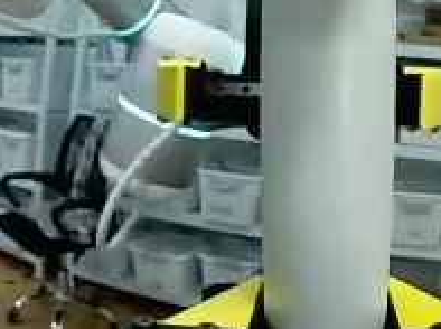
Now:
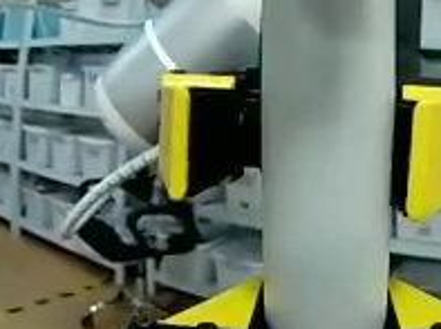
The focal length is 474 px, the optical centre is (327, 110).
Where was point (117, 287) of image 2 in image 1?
[38, 281]
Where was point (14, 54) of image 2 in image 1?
out of view
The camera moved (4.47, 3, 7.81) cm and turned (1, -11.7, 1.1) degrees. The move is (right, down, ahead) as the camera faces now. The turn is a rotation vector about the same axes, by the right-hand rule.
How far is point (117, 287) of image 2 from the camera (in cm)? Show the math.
Same point in image 1: (38, 281)
Lens distortion: too large to triangulate
Depth ≈ 224.4 cm
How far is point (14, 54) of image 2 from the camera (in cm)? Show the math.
Same point in image 1: out of view, so can't triangulate
Depth ≈ 314.6 cm
